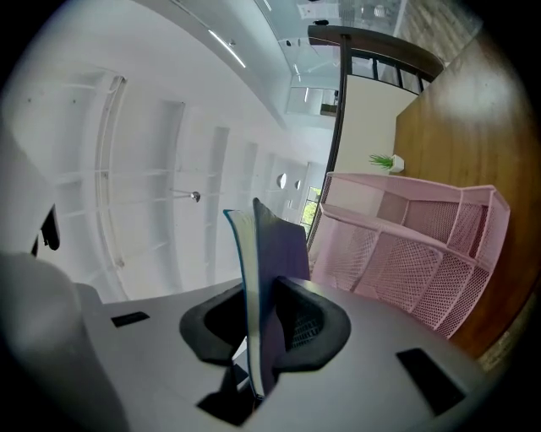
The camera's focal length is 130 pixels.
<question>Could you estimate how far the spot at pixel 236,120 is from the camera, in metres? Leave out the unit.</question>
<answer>2.36</answer>
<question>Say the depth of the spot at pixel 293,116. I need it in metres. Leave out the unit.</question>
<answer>2.75</answer>
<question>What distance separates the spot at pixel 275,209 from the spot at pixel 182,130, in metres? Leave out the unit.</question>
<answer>4.95</answer>
